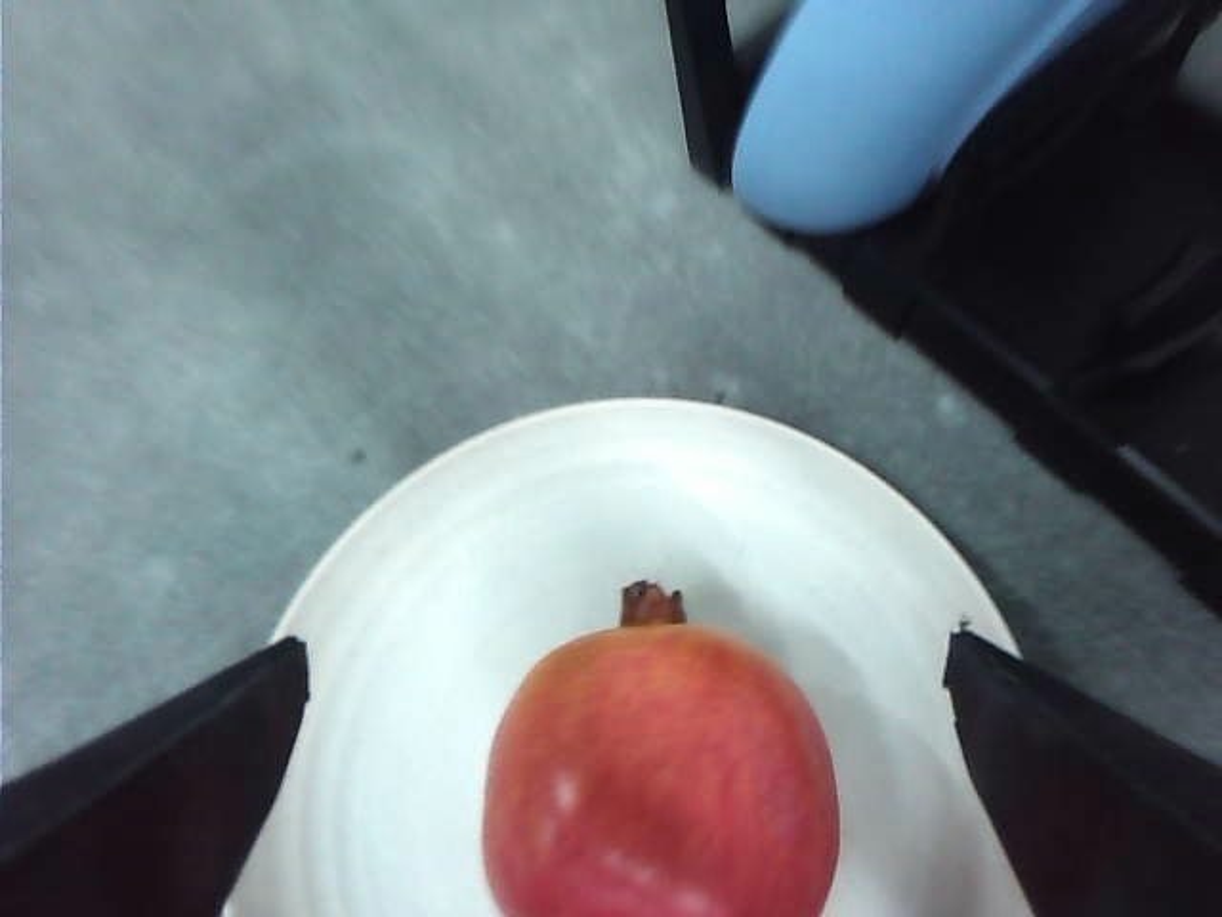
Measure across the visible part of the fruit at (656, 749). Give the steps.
Real size ≈ 6.6 cm
Edges: (493, 749), (827, 749)
Size in pixels = 827 − 493 = 334 px
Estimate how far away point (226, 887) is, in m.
0.09
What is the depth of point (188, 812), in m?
0.09
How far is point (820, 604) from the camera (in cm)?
23.8
